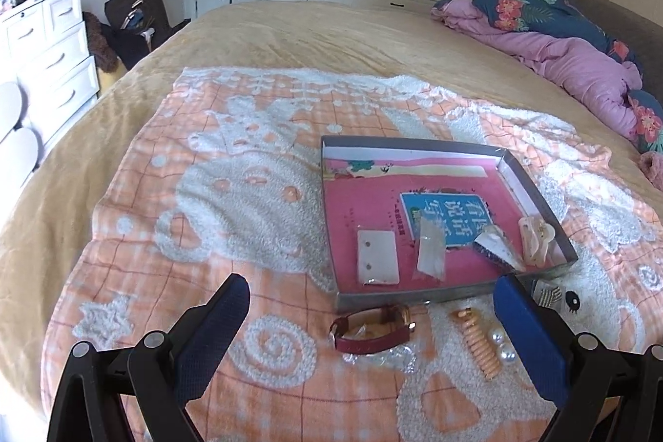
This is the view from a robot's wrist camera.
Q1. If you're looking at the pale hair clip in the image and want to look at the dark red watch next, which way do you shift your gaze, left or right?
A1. left

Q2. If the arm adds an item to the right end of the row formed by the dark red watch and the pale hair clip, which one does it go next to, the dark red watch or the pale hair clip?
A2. the pale hair clip

